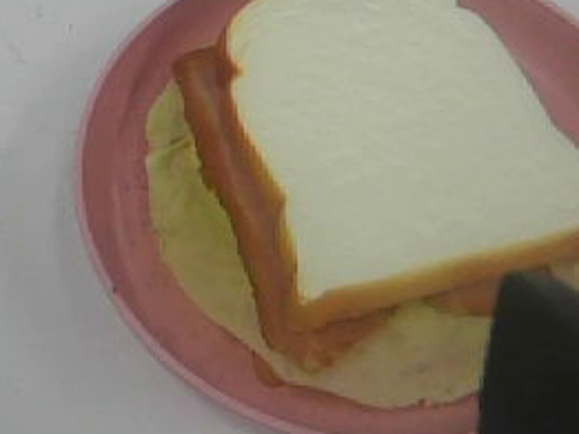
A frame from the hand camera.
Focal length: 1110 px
**Straight-line distance, point 278,138 to point 524,297 in meters?**
~0.261 m

**How far is point 524,297 from where the picture was taken in meters?**
~0.116 m

**closest to cam between point 517,311 and point 278,138?**
point 517,311

**dist point 367,167 to point 176,322 in meters?**
~0.081 m

